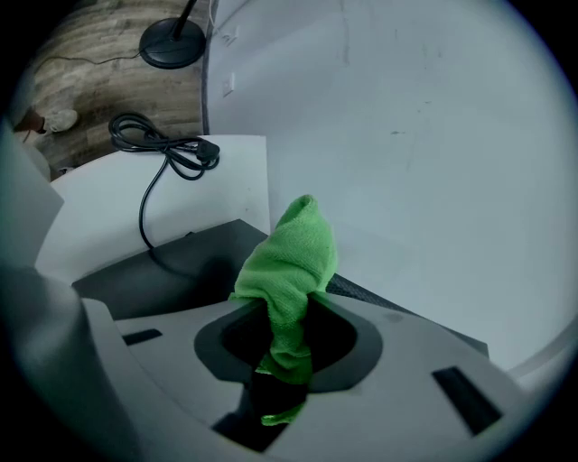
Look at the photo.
> I want to know how far the spot at pixel 377,115 is from the camera.
Options: 47.3 cm | 13.8 cm | 20.8 cm | 31.3 cm
20.8 cm
> Quick one: the spot at pixel 344,312 nearer the lens than the spot at pixel 234,255?
Options: Yes | No
Yes
> Is the spot at pixel 223,191 set back farther from the camera than the spot at pixel 204,130?
Options: Yes | No
No
> what's the real distance the spot at pixel 204,130 to the spot at pixel 322,133
Options: 82.7 cm | 161.6 cm
82.7 cm
